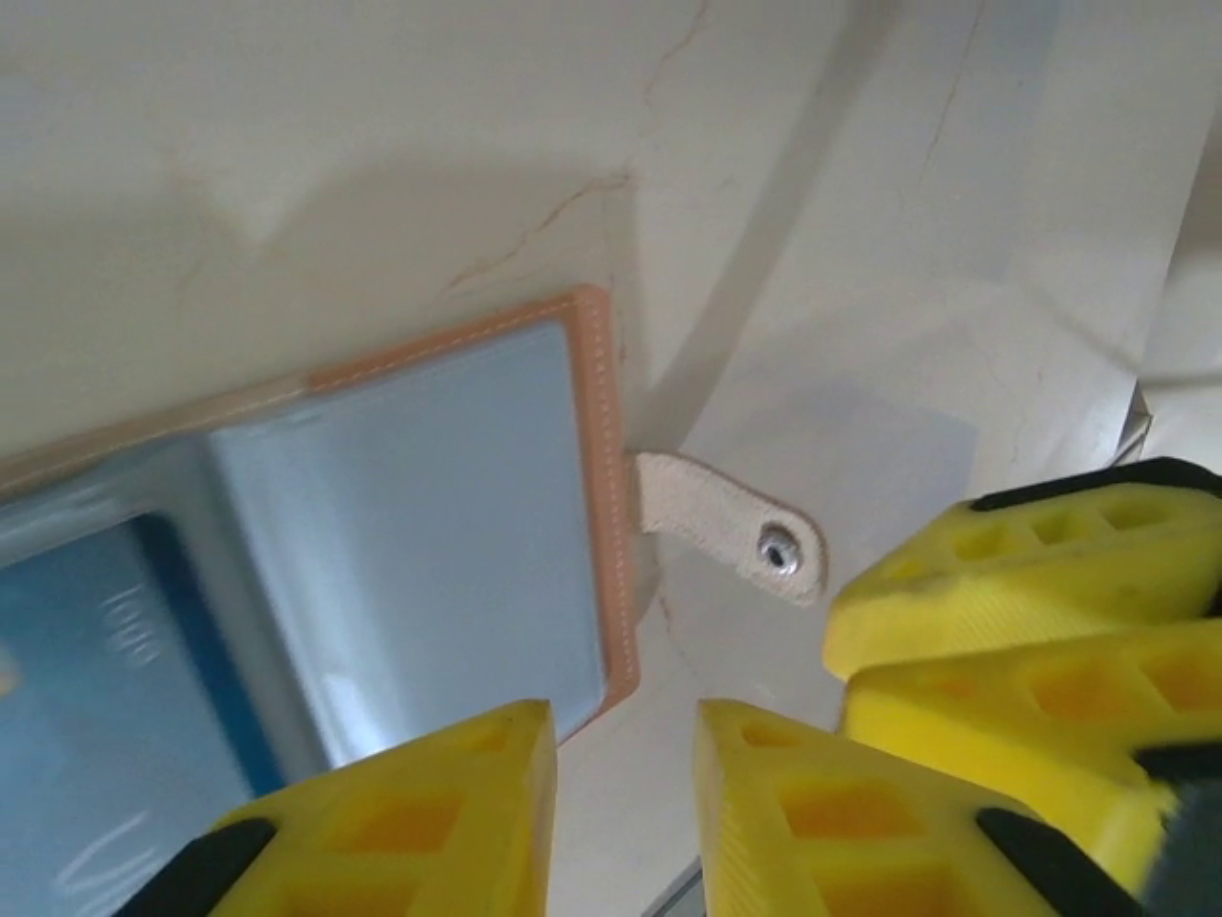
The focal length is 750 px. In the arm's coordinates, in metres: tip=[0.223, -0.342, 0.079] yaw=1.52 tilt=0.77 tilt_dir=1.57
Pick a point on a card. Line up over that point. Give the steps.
Card: at (98, 671)
Spot straight below the gripper: (411, 578)
Gap right in the picture ≈ -0.045 m
Gap up in the picture ≈ 0.007 m (measured parallel to the ground, though from here the point appears below the landing spot)
Picture right, in the arm's axes = (cos(yaw), sin(yaw)) = (cos(1.52), sin(1.52)) = (0.051, 0.999)
Picture up, in the arm's axes = (-sin(yaw), cos(yaw)) = (-0.999, 0.051)
Move = gap right × picture right + gap up × picture up = -0.045 × (0.051, 0.999) + 0.007 × (-0.999, 0.051) = (-0.009, -0.045) m
New position = tip + move = (0.223, -0.342) + (-0.009, -0.045) = (0.214, -0.387) m
Length of the move = √((-0.009)² + (-0.045)²) = 0.046 m
Lined up before the move (within 0.02 m)? 0.046 ≥ 0.02, so no
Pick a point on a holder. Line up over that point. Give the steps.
Holder: at (382, 499)
Spot straight below the gripper: (411, 578)
Gap right in the picture ≈ -0.003 m
Gap up in the picture ≈ 0.017 m
Picture right, in the arm's axes = (cos(yaw), sin(yaw)) = (cos(1.52), sin(1.52)) = (0.051, 0.999)
Picture up, in the arm's axes = (-sin(yaw), cos(yaw)) = (-0.999, 0.051)
Move = gap right × picture right + gap up × picture up = -0.003 × (0.051, 0.999) + 0.017 × (-0.999, 0.051) = (-0.017, -0.002) m
New position = tip + move = (0.223, -0.342) + (-0.017, -0.002) = (0.206, -0.344) m
Length of the move = √((-0.017)² + (-0.002)²) = 0.017 m
Lined up before the move (within 0.02 m)? 0.017 < 0.02, so yes
